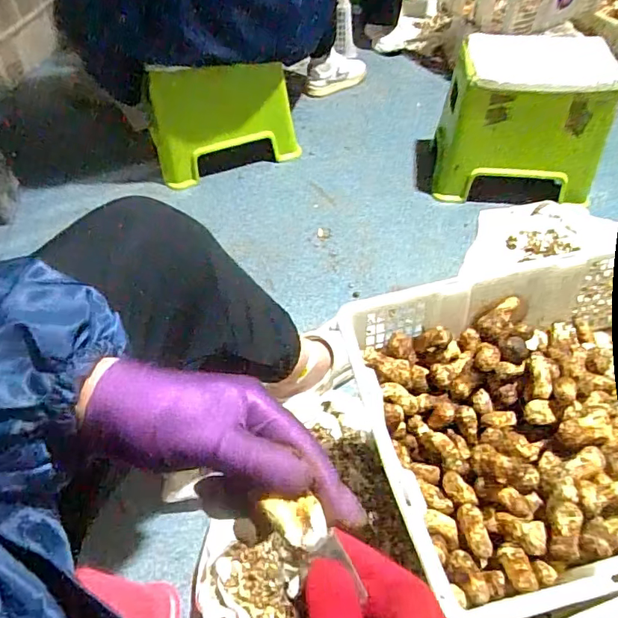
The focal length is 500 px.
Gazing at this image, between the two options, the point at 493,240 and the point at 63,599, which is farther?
the point at 493,240

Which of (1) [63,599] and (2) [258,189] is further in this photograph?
(2) [258,189]

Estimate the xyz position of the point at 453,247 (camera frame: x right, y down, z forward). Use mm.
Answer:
(315, -134, 1089)

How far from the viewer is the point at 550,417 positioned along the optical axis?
21.60 inches

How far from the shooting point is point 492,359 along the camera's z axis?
0.588m

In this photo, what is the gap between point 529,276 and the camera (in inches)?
25.03

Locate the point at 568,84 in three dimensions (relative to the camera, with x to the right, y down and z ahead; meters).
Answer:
(0.520, -0.449, 0.991)

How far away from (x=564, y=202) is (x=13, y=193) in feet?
4.438

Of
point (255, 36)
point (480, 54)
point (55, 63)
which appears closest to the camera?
point (480, 54)

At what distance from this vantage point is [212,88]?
1189mm

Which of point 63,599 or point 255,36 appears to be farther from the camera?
point 255,36

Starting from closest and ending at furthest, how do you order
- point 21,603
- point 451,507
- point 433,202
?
point 21,603
point 451,507
point 433,202

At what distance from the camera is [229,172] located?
1.310 metres

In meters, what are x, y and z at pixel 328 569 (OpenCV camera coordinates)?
(0.009, 0.120, 0.232)

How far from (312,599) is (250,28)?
1.383 meters

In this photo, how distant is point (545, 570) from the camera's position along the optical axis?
0.463 meters

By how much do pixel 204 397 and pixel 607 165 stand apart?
53.17 inches

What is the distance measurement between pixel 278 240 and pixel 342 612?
0.969m

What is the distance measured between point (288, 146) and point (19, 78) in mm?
1137

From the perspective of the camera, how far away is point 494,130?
1084mm

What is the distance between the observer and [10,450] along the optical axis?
0.893 feet

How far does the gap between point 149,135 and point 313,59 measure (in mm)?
552

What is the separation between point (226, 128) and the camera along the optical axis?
4.155 ft
